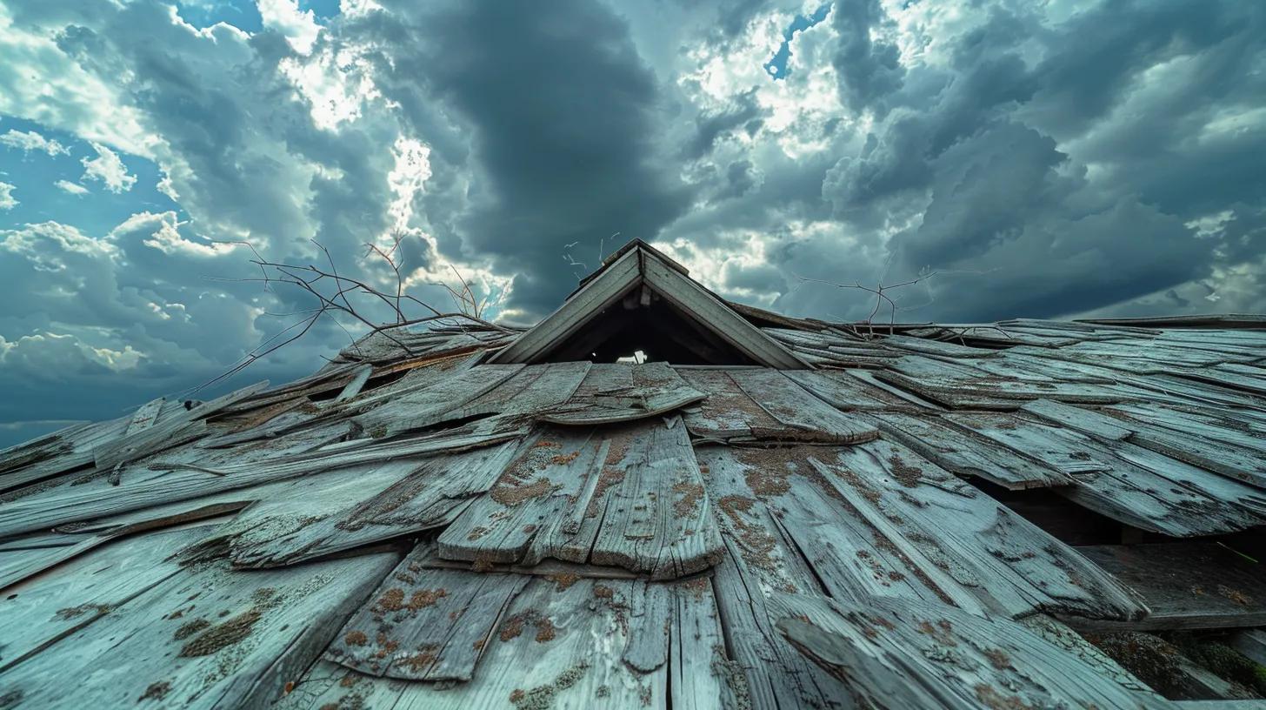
**Question:** Would the warped wooden plank at [974, 535] go between two walls 20 cm apart? Return a boolean.
**Answer:** True

